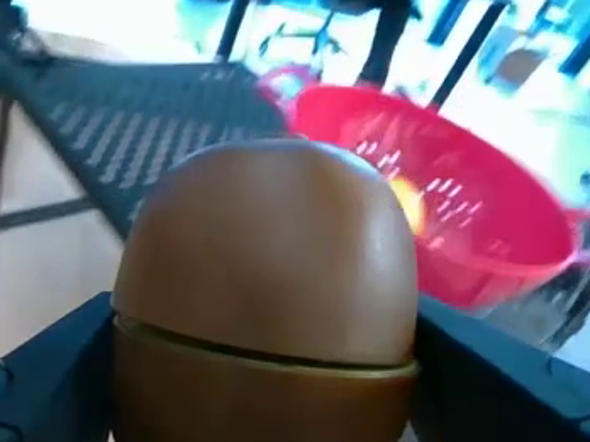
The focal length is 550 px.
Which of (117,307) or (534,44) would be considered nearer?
(117,307)

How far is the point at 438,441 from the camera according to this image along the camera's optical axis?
3.51 inches

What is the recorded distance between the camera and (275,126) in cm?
41.4

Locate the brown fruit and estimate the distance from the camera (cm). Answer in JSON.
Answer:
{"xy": [270, 309], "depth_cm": 7.4}

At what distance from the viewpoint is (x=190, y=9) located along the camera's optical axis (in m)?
3.303

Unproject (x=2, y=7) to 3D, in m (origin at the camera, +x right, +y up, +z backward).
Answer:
(-0.293, 0.216, -0.513)

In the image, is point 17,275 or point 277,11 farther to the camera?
point 277,11

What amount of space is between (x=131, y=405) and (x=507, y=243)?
0.267 meters

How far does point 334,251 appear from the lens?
0.077 m

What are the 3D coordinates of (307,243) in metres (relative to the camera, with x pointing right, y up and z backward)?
(0.001, -0.003, -0.077)

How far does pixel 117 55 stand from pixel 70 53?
70mm

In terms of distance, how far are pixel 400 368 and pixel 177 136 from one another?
0.947 ft

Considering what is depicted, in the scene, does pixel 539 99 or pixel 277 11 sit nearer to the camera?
pixel 277 11

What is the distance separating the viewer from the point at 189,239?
7.7 cm

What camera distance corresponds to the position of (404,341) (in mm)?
87

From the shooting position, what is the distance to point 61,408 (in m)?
0.067

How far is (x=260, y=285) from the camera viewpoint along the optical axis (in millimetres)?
75

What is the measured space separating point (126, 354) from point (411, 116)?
296 millimetres
